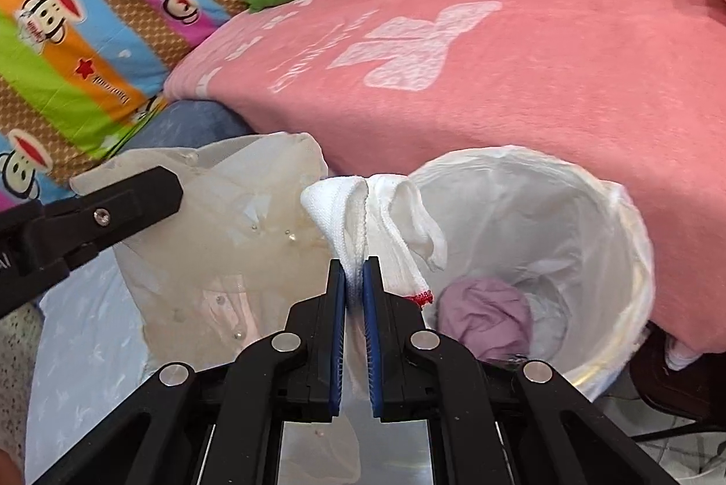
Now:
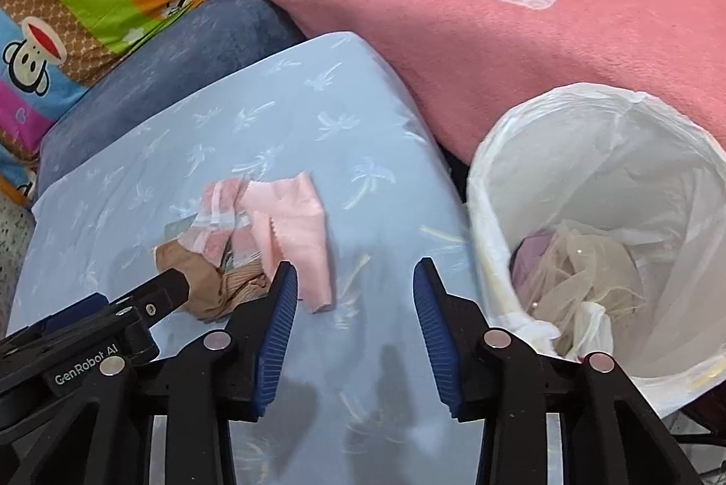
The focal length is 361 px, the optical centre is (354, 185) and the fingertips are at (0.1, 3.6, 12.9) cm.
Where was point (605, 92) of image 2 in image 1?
[473, 154]
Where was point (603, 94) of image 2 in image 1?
[470, 157]
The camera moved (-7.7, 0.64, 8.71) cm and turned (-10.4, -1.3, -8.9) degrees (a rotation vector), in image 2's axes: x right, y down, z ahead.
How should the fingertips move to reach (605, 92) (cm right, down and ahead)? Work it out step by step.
Match in image 1: (473, 154)
Lens distortion: too large to triangulate
Depth by eye ≈ 24.0 cm
Right of the camera ≈ 20.9 cm
Down from the camera ≈ -7.8 cm
From the fingertips = (right, down, depth) − fingertips = (20.9, -7.8, 24.0) − (0.1, 3.6, 12.9) = (20.8, -11.4, 11.1) cm
Between the fingers? no
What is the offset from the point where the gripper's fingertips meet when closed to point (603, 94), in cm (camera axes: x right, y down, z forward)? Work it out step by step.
Match in image 1: (470, 157)
Lens distortion: too large to triangulate
Depth by eye ≈ 24.2 cm
Right of the camera ≈ 20.7 cm
Down from the camera ≈ -7.6 cm
From the fingertips = (right, down, depth) − fingertips = (20.7, -7.6, 24.2) − (0.1, 3.6, 12.9) = (20.6, -11.2, 11.3) cm
Between the fingers? no
